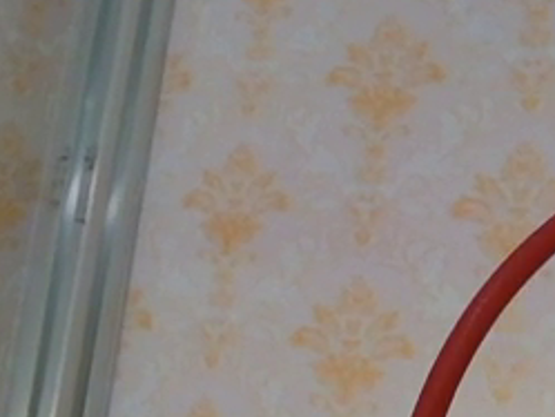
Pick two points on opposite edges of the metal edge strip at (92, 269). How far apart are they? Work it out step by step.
Physical size ~ 4.6 cm
Endpoints: (30, 258), (127, 276)
Size in the image = sqrt((127 - 30)**2 + (276 - 258)**2) = 99 px
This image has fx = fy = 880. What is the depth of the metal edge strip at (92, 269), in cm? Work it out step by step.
Distance from the camera = focal length * physical size / size in the image = 880 * 4.6 / 99 = 40.9 cm
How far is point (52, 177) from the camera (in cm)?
43.1
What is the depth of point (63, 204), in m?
0.429
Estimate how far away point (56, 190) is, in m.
0.430
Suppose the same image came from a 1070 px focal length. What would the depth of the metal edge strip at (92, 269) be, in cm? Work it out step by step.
Distance from the camera = focal length * physical size / size in the image = 1070 * 4.6 / 99 = 49.7 cm
